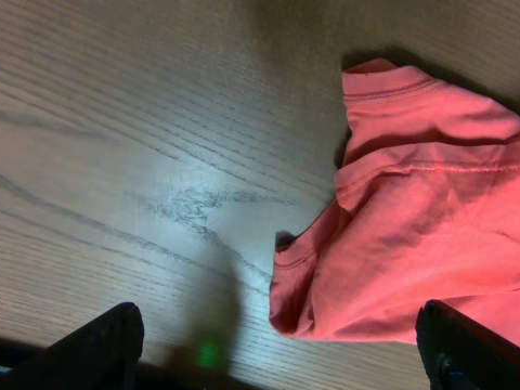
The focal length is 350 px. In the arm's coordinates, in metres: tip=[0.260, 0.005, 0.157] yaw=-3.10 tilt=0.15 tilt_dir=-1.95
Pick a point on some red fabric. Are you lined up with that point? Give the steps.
Red fabric: at (471, 221)
Spot straight below the gripper: (265, 167)
Gap right in the image ≈ 0.145 m
Gap up in the image ≈ -0.032 m
Image right, in the arm's axes = (cos(yaw), sin(yaw)) = (cos(-3.10), sin(-3.10)) = (-0.999, -0.042)
Image up, in the arm's axes = (-sin(yaw), cos(yaw)) = (0.042, -0.999)
Move = gap right × image right + gap up × image up = 0.145 × (-0.999, -0.042) + (-0.032) × (0.042, -0.999) = (-0.146, 0.026) m
Goal = tip + move = (0.260, 0.005) + (-0.146, 0.026) = (0.114, 0.031) m
Distance to move = √((-0.146)² + 0.026²) = 0.148 m
Lined up (within 0.02 m)? 0.148 ≥ 0.02, so no
